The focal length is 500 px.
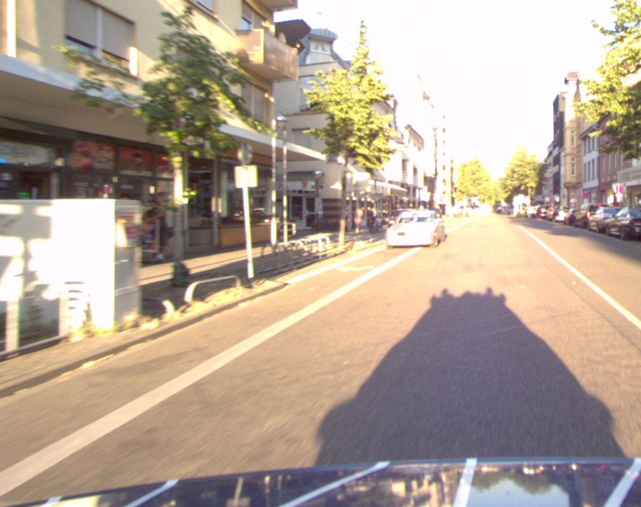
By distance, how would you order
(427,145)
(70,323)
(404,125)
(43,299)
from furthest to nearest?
(427,145) > (404,125) > (70,323) > (43,299)

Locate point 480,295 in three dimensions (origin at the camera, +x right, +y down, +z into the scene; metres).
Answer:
(2.94, 0.80, 8.82)

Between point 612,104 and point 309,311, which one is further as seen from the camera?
point 612,104

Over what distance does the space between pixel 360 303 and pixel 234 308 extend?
2046 millimetres

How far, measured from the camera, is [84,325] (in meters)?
7.16

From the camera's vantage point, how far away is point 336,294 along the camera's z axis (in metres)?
10.2

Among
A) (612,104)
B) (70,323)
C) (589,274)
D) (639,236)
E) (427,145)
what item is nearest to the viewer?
(70,323)

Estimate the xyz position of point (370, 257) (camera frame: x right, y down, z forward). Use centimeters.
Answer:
(179, 13, 1687)

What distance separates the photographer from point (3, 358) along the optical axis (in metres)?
6.20

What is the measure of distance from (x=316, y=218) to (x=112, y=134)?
19203 mm

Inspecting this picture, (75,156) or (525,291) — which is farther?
(75,156)

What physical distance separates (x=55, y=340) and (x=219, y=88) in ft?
17.4

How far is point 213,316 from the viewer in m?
8.62

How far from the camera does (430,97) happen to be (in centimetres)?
7000

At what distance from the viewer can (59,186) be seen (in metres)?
13.1

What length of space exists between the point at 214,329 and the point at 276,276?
5.17 meters

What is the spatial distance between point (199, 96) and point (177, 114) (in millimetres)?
507

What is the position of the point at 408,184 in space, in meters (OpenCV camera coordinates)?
(9.94, -7.47, 54.39)

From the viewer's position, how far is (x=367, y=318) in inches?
308

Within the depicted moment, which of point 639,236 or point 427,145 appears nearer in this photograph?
point 639,236

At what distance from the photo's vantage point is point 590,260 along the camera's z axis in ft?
42.2

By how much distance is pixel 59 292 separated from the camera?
285 inches

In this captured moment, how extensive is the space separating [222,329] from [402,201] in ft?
158
